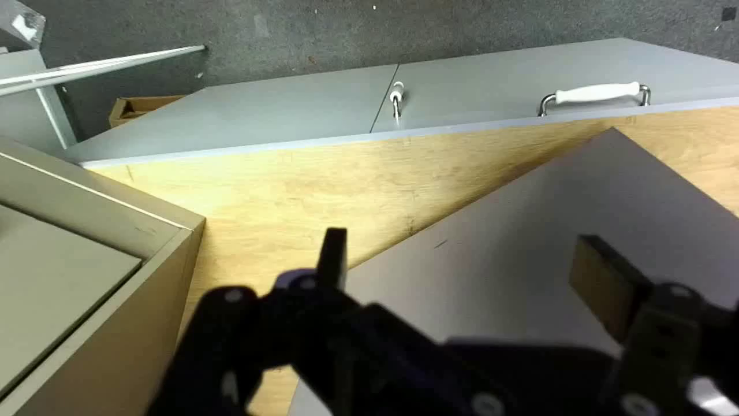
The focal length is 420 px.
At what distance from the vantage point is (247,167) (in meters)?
0.565

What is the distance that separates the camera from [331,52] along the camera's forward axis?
53.59 inches

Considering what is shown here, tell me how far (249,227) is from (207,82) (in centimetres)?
105.6

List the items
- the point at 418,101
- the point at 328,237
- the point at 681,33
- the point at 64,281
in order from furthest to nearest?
the point at 681,33 > the point at 418,101 > the point at 64,281 > the point at 328,237

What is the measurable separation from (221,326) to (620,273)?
4.50 inches

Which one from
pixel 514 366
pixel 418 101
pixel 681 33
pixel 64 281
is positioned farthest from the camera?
pixel 681 33

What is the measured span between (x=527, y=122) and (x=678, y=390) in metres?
0.475

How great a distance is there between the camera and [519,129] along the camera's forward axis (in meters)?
0.505

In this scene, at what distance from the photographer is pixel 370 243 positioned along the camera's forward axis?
596 mm

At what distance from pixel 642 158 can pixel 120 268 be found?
56.4 centimetres

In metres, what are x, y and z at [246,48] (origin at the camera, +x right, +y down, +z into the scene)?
(-0.413, -0.531, 1.392)

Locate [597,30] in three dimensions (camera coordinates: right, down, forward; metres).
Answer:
(0.666, -0.530, 1.254)

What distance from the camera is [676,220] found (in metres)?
0.307

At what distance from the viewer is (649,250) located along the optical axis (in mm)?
300

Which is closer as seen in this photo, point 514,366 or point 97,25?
point 514,366

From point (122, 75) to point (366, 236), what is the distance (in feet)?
4.447

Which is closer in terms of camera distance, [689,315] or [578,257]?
[689,315]

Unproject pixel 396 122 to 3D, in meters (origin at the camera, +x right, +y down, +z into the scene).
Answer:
(0.035, -0.125, 0.607)

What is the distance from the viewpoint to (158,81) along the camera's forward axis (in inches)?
58.69

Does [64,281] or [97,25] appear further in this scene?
[97,25]

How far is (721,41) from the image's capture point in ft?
4.095

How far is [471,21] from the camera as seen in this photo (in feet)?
4.170

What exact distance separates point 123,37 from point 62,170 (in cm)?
109.1
